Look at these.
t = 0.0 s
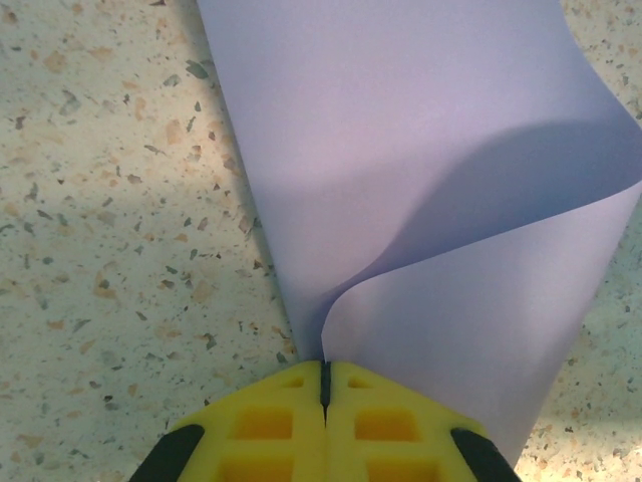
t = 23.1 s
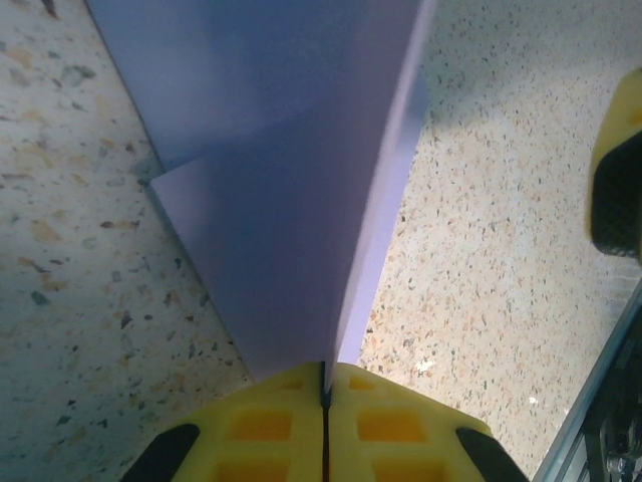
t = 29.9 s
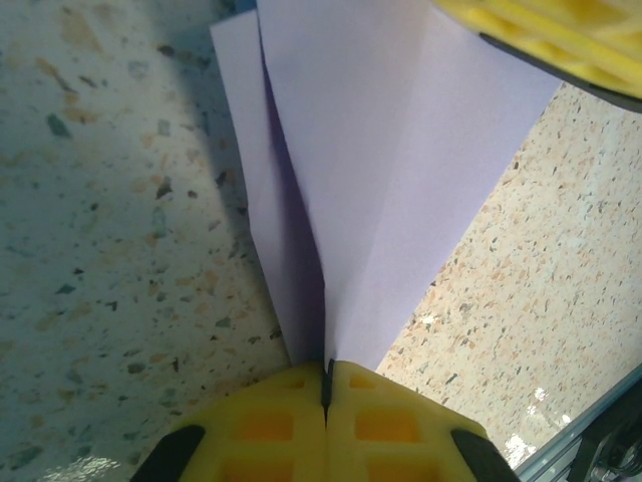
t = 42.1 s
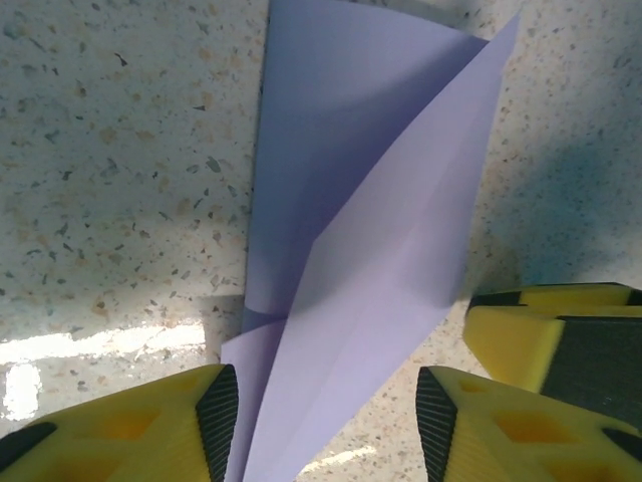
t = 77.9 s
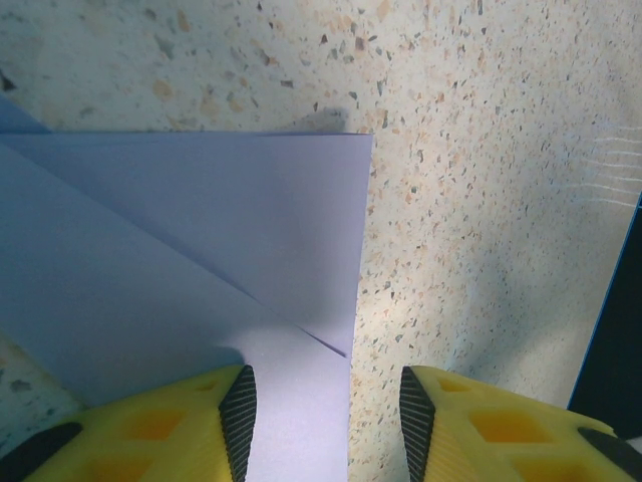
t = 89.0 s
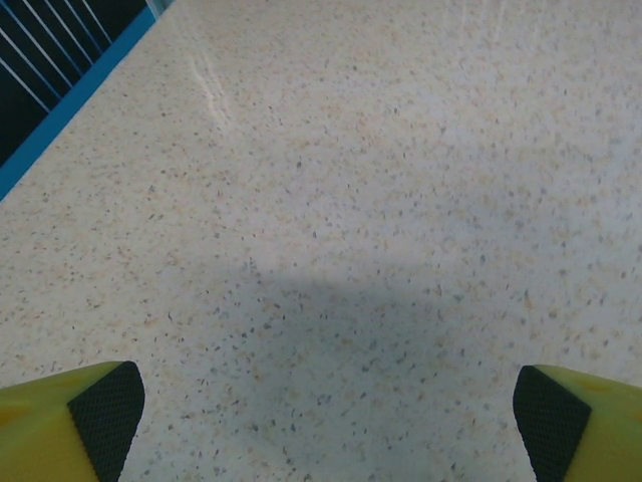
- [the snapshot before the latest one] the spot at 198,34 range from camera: 6.6 centimetres.
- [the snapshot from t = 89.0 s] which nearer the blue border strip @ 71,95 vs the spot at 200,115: The spot at 200,115.
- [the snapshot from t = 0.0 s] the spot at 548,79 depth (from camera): 10.6 centimetres.
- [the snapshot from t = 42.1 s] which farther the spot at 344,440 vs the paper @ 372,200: The spot at 344,440.
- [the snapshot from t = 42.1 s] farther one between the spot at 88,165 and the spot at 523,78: The spot at 523,78.
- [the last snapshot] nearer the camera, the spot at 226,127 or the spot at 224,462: The spot at 224,462.
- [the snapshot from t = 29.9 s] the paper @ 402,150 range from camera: 8.3 centimetres.
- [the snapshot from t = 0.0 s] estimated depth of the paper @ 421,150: 9.8 centimetres.
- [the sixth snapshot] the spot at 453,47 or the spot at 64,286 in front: The spot at 64,286.
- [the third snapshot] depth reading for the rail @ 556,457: 24.6 centimetres.
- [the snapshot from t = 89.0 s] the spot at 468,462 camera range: 15.1 centimetres.
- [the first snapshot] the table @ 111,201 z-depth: 8.4 centimetres.
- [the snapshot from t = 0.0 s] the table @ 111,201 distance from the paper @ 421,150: 7.3 centimetres.
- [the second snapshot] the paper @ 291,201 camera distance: 10.5 centimetres.
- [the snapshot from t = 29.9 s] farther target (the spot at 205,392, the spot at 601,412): The spot at 601,412.
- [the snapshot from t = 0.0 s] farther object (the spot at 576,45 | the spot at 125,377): The spot at 576,45.
